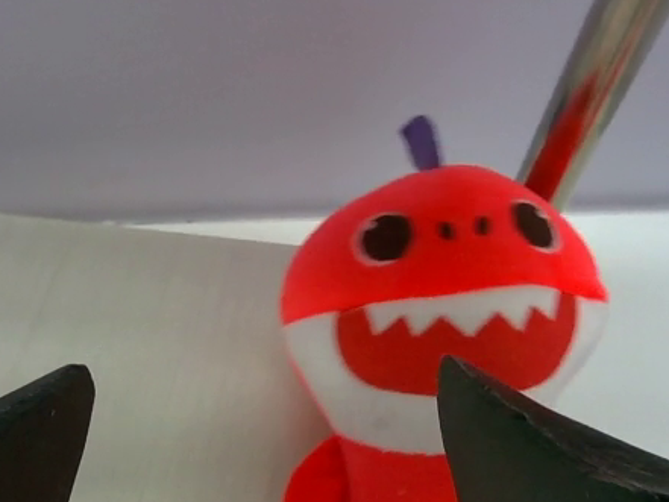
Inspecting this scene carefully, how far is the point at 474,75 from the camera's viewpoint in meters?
0.362

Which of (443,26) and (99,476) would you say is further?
(443,26)

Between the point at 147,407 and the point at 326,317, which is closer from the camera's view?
the point at 326,317

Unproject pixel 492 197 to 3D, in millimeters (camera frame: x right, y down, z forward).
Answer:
(54, -18, 214)

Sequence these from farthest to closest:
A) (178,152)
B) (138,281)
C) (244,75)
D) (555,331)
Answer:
(178,152), (244,75), (138,281), (555,331)

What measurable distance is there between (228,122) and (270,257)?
91 mm

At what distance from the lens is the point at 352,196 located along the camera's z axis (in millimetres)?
420

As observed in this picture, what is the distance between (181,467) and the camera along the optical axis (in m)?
0.254

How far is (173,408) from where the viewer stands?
272 millimetres

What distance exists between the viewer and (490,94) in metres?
0.372

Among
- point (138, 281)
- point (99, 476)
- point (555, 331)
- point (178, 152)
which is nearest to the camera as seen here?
point (555, 331)

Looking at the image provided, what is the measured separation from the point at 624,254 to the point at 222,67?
31.2 cm

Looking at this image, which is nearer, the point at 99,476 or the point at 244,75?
the point at 99,476

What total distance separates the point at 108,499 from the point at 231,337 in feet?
0.317

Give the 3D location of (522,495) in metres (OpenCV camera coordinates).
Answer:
(0.030, 0.039, 0.096)

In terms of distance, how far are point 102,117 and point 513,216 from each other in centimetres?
25.5

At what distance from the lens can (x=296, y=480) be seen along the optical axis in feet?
0.735

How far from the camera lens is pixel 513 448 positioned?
0.329 ft

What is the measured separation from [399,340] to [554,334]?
4.9cm

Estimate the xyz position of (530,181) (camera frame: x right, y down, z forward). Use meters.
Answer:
(0.080, -0.028, 0.258)

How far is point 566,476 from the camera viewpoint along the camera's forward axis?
3.21 inches

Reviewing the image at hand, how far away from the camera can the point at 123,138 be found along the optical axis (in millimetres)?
368

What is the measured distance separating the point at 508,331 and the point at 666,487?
125 mm
